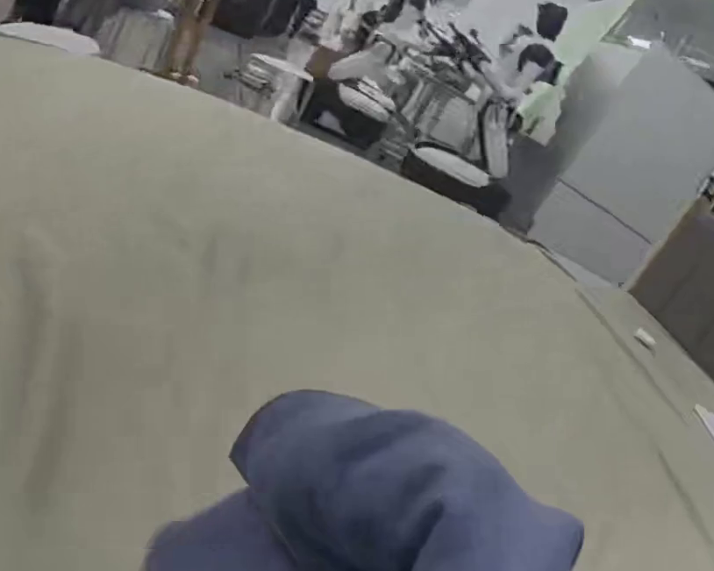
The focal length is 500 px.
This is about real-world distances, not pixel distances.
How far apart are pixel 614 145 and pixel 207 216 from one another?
320.8 cm

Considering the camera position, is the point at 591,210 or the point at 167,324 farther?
the point at 591,210

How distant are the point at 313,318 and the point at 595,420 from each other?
32.7cm

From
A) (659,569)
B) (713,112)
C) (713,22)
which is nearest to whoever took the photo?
(659,569)

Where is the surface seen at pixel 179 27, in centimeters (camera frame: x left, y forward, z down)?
(64.5, 157.3, -90.0)

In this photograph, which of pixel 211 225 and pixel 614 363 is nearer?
pixel 211 225

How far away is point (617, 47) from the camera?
10.283 feet

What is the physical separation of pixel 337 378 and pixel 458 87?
147.73 inches

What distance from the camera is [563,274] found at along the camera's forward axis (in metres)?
1.040

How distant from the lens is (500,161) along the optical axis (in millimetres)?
3091

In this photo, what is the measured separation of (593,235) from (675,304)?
2324 mm

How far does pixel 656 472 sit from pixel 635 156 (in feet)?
10.428

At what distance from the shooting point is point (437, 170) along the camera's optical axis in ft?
9.712

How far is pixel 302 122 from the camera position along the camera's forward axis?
3.621 meters

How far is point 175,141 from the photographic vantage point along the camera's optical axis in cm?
64.9

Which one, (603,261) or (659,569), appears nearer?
(659,569)

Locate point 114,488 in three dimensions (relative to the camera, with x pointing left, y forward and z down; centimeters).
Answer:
(11.8, 20.8, 8.8)

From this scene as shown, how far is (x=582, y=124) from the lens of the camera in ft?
10.239

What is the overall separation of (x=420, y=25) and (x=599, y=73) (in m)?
1.327

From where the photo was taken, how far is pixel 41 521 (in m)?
0.176

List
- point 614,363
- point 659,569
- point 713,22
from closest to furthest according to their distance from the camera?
point 659,569
point 614,363
point 713,22

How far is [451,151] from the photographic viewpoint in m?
3.226

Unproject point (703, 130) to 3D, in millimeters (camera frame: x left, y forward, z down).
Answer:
(-2331, 2862, -1224)
